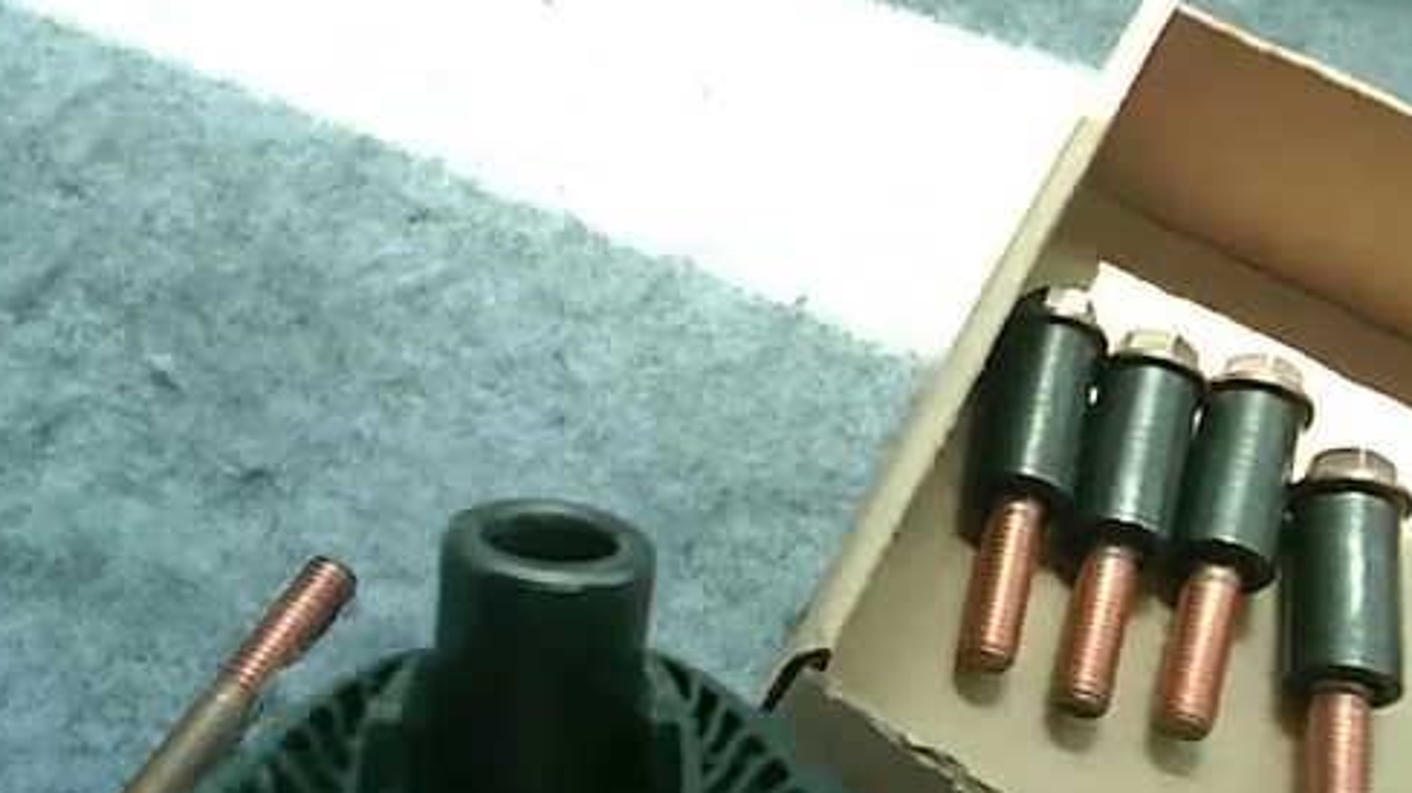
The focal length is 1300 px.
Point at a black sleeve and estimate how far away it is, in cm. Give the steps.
Location: (539, 704)
Opposite edges: (432, 711), (648, 730)
Size in pixels = √((648 - 432)² + (730 - 711)²) = 217 px
Physical size ≈ 1.9 cm
Depth = focal length × physical size / size in pixels = 1300 × 1.9 / 217 = 11.4 cm
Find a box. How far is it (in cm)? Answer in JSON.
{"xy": [1260, 125], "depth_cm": 25.1}
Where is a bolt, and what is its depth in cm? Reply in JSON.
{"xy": [180, 748], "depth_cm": 20.2}
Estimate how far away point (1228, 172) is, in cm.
26.3
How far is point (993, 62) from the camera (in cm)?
30.2
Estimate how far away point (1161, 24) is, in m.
0.236
